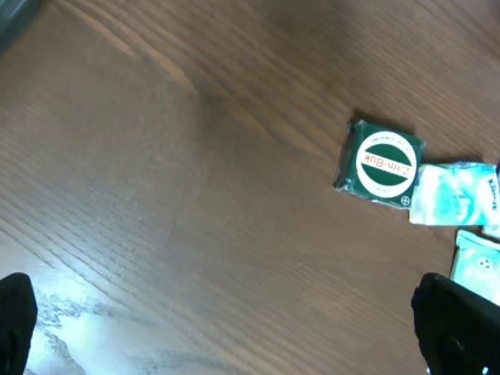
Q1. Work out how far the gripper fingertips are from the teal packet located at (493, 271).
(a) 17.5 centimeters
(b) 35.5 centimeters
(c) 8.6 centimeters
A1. b

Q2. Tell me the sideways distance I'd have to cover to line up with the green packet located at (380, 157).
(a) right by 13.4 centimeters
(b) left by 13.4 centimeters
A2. a

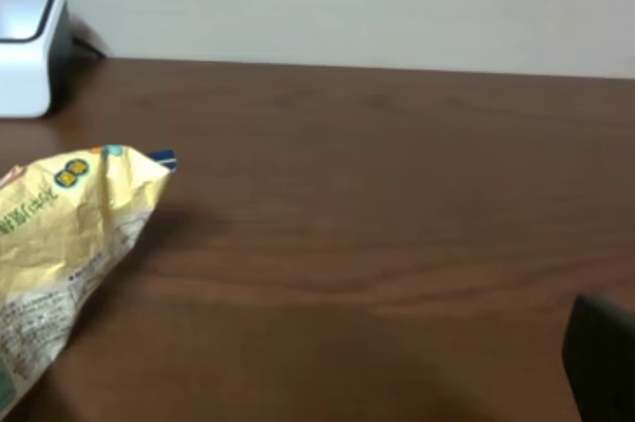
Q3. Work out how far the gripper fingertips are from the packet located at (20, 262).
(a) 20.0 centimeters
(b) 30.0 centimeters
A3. a

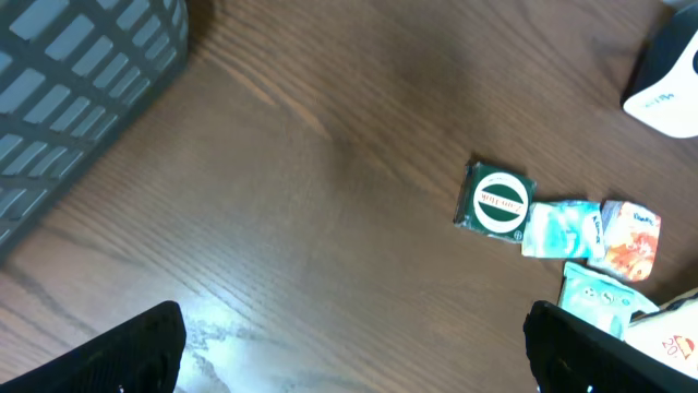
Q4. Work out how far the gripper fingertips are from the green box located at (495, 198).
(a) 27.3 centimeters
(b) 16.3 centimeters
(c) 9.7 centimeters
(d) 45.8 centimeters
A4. a

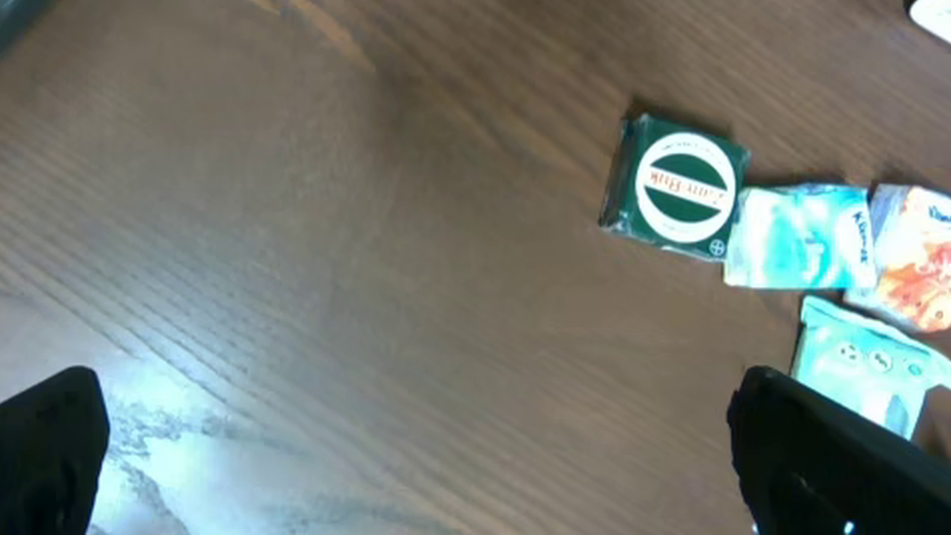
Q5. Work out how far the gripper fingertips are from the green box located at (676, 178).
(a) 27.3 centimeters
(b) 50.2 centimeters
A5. a

